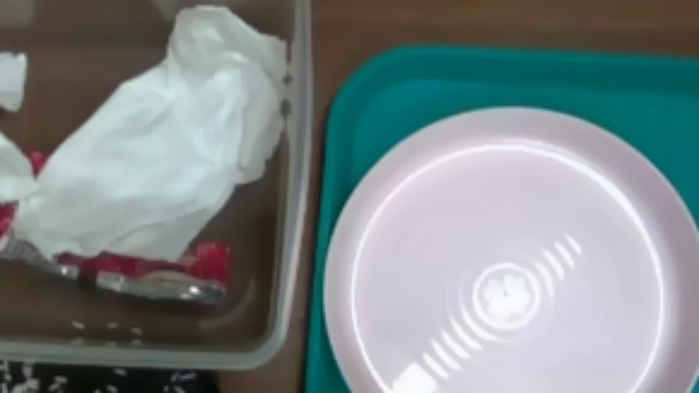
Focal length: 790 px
The camera's distance to pixel (51, 59) comes out to 0.429 m.
A straight line from pixel (545, 13) to pixel (290, 97) would be 0.185 m long.
In this image, the depth of pixel (514, 194) is roughly 0.420 m.
For pixel (114, 273) versus pixel (545, 13), the deeper object is pixel (545, 13).
Of pixel (290, 97) and pixel (369, 51), the camera is closer to pixel (290, 97).
In camera coordinates, pixel (456, 348) has a depth of 0.402 m.
Pixel (114, 273) and pixel (51, 59) sit about 0.139 m from each other.
